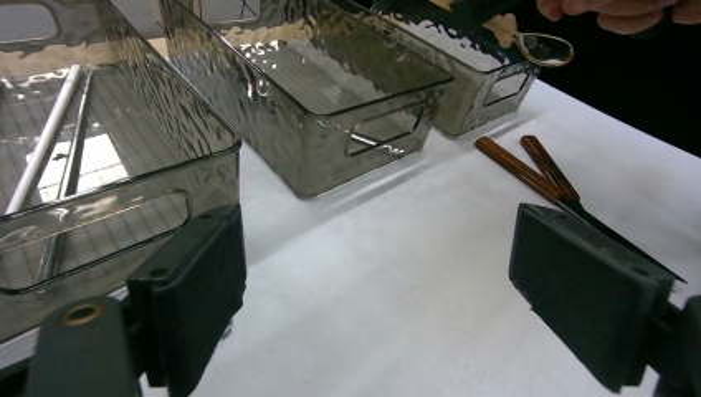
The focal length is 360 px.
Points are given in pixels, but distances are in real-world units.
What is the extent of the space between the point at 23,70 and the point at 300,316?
1.099ft

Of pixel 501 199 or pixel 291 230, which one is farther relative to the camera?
pixel 501 199

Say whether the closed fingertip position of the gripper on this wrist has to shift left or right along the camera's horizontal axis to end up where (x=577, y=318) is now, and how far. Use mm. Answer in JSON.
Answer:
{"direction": "right", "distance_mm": 38}

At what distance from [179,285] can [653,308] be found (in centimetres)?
8.3

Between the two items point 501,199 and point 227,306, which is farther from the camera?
point 501,199

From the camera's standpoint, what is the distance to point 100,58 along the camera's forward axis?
344 millimetres

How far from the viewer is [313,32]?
42.5 centimetres

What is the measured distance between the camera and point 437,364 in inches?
8.09

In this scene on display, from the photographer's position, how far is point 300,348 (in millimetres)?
198

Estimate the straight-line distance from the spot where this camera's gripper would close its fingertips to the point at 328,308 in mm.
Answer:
122

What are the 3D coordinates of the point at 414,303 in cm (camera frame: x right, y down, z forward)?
(4.1, 6.7, 23.1)

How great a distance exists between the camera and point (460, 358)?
0.211 metres

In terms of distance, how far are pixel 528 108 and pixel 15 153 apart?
1.722ft

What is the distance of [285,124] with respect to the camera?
0.250 metres

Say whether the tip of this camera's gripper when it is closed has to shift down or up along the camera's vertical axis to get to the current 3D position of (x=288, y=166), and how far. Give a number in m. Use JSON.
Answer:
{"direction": "up", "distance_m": 0.032}

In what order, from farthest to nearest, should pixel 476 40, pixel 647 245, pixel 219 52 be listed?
pixel 476 40 → pixel 647 245 → pixel 219 52

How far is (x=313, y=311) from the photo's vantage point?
21.5 cm

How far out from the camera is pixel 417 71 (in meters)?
0.331

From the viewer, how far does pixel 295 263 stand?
23.6 centimetres

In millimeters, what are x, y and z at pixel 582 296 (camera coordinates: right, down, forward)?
(48, 20, 74)

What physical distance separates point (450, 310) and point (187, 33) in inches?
12.53

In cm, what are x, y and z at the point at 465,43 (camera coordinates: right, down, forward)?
(15.4, -20.8, 48.0)

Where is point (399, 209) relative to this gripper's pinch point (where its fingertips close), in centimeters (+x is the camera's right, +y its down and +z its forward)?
(3.0, 0.1, 17.7)

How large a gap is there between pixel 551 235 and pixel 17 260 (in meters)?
0.262

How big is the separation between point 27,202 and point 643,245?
0.475 m

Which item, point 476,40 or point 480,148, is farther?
point 476,40

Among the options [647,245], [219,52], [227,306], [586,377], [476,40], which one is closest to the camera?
[227,306]
